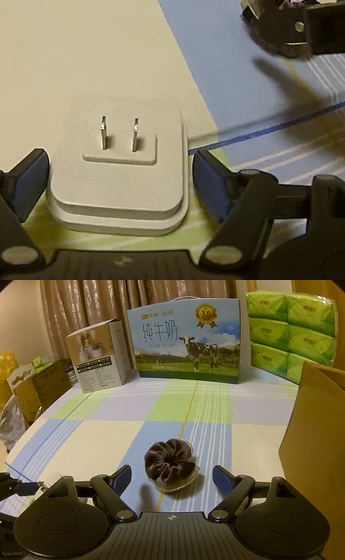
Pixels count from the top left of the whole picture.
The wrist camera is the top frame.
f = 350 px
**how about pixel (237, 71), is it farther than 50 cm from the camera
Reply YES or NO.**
NO

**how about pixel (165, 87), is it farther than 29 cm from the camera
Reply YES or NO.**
NO

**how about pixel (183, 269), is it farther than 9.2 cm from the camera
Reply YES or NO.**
NO

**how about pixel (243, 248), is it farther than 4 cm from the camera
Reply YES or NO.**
YES

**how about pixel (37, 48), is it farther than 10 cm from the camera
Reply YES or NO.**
YES

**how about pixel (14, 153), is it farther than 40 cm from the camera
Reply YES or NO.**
NO

